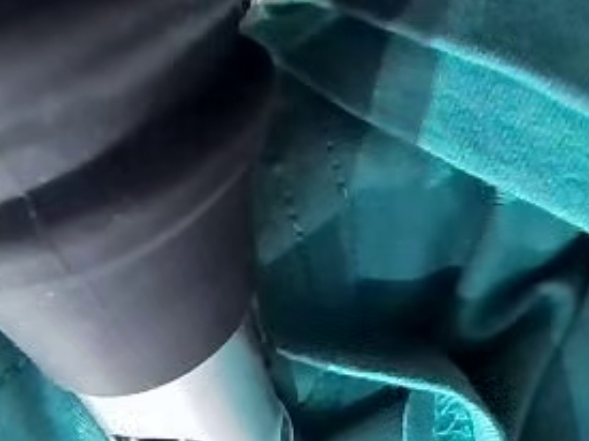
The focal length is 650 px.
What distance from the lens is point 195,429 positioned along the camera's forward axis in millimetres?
78

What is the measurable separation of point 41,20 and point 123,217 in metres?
0.02

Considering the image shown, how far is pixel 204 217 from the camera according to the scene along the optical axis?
0.06 m

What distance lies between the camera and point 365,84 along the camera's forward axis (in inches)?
3.17

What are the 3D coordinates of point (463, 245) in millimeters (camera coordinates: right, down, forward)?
(24, 4, 95)

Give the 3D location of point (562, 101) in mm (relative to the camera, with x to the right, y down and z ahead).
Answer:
(30, -13, 79)

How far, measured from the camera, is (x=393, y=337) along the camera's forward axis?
97 millimetres

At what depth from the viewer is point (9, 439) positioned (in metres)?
0.08

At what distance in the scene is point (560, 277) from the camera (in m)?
0.10

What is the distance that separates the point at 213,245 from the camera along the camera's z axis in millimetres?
66

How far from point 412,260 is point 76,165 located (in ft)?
0.17

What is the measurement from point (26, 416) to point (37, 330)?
0.079 ft

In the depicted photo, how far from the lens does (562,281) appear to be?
98 millimetres

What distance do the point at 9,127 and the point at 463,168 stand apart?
0.05m

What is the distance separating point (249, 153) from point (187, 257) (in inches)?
0.48

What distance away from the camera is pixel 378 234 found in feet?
0.30

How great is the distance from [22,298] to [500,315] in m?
0.07

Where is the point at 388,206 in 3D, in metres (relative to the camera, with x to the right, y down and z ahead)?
(0.012, -0.002, 0.090)
